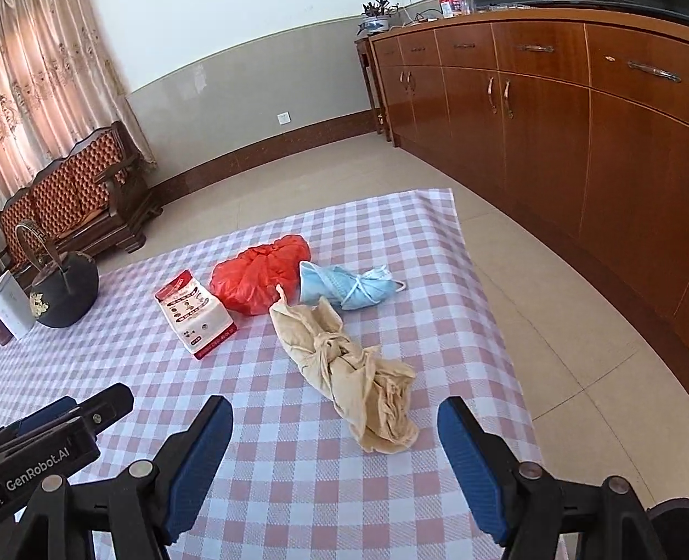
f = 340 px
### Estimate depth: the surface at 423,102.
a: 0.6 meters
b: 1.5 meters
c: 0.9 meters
b

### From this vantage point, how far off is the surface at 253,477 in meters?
0.2 meters.

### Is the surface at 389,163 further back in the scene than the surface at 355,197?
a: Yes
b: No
a

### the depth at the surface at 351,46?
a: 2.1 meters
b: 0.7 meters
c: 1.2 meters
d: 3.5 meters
a

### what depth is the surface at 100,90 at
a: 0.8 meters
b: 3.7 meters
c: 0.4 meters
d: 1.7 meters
d

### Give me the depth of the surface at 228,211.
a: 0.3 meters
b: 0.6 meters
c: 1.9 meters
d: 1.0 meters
c

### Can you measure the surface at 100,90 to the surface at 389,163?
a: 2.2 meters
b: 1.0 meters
a

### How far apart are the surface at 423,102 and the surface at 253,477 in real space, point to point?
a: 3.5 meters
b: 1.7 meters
b

